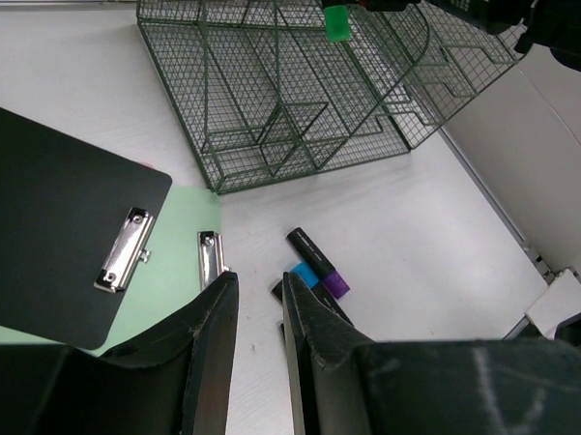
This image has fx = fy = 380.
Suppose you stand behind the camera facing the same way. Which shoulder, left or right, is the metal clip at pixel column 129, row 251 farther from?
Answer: right
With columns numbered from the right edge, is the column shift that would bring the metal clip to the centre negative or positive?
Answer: negative
